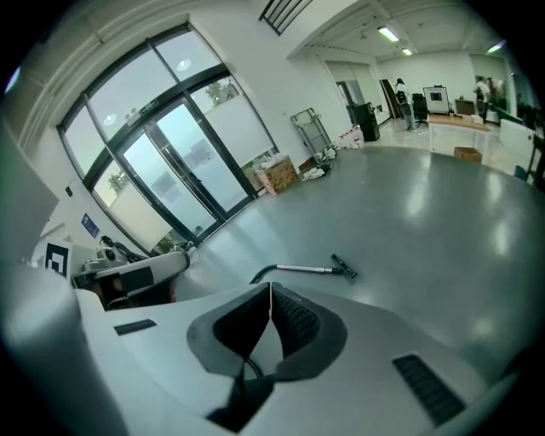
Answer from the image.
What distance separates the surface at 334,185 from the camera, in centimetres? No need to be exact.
about 162 cm
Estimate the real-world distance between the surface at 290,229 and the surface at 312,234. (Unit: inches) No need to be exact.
about 11 in
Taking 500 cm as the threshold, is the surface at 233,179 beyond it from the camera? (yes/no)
no
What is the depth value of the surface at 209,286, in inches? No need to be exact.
about 53 in
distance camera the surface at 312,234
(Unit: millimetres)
about 1197 mm
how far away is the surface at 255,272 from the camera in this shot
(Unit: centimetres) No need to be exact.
about 119 cm
